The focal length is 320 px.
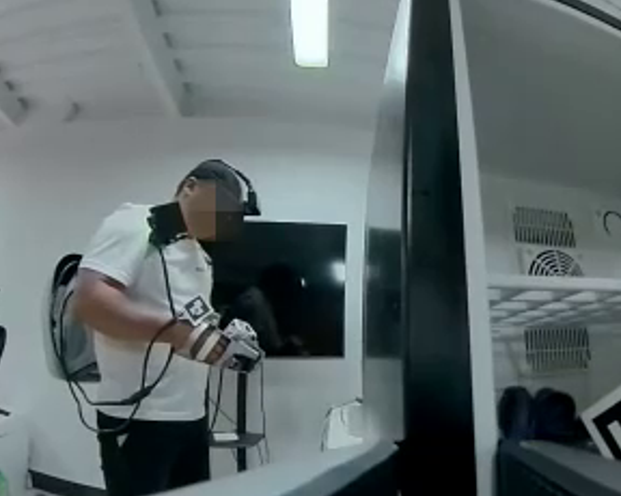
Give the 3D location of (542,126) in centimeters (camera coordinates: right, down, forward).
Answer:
(21.4, -12.9, 25.7)

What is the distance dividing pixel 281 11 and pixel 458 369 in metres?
2.375

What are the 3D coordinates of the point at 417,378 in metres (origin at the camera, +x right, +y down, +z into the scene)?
(0.031, 0.040, 0.091)

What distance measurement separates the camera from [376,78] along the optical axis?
2.212 meters

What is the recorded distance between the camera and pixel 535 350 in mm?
269

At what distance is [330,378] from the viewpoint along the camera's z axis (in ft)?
6.294

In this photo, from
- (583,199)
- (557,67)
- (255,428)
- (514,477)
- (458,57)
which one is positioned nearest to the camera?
(514,477)

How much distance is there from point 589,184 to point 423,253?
14.97 inches

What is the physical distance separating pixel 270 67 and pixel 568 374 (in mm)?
2591

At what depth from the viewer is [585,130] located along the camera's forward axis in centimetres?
24.1

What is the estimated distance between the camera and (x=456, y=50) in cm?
13.8

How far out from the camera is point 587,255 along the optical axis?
0.295 meters

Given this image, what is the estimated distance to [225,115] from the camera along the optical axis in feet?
9.319

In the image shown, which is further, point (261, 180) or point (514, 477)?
point (261, 180)

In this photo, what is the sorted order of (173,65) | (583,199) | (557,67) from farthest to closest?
(173,65) > (583,199) > (557,67)

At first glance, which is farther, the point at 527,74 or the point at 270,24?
the point at 270,24

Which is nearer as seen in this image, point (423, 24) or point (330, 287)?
point (423, 24)

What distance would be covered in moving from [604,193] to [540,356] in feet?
0.832

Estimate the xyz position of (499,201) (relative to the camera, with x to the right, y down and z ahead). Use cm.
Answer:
(20.8, -5.9, 32.8)

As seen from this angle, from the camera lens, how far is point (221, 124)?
272.2 cm

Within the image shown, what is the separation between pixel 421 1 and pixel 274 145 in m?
2.523

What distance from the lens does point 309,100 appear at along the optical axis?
2540 mm

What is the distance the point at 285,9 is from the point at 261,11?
0.155 meters
